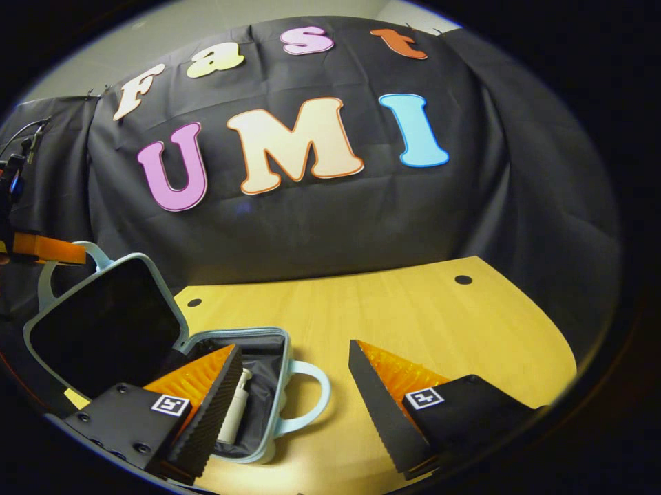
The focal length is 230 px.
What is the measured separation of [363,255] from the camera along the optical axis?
2.291 feet

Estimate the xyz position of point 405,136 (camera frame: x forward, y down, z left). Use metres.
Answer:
(0.574, -0.386, -0.250)

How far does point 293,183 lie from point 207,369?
59.0cm

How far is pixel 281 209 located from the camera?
0.627m

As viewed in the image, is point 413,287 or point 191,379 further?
point 413,287

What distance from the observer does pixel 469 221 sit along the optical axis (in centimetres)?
67.4

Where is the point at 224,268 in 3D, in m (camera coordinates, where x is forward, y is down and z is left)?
(0.686, 0.082, 0.362)

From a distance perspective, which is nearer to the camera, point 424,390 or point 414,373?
point 424,390

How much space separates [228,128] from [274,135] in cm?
14.7

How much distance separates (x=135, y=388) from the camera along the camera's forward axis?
48 mm

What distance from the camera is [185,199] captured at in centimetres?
56.6

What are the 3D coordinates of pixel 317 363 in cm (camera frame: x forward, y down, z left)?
(37.6, 25.7, 1.5)

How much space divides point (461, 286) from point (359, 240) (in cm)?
36.0

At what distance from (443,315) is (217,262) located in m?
0.705

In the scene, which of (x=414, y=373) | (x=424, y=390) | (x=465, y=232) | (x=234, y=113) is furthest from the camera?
(x=465, y=232)

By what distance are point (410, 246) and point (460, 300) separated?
0.265 meters

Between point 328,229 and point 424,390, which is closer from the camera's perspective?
point 424,390

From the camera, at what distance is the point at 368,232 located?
670mm

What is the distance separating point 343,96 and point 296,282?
712mm

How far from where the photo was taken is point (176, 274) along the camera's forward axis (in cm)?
67.8

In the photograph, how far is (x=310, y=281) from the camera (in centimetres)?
71.5

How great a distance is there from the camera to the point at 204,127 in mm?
505

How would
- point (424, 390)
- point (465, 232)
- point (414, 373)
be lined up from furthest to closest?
point (465, 232), point (414, 373), point (424, 390)
